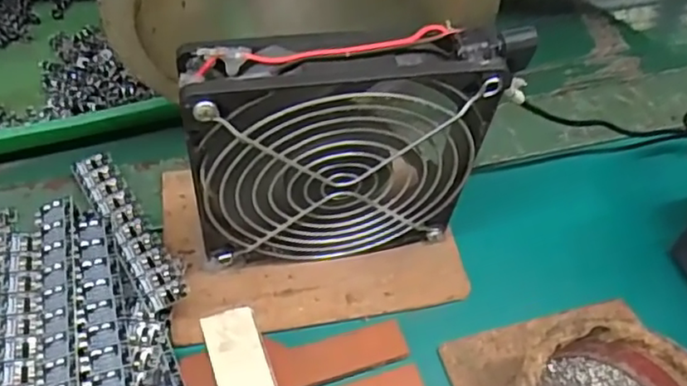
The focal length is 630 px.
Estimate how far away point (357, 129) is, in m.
0.257
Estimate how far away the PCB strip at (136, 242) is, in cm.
30.5
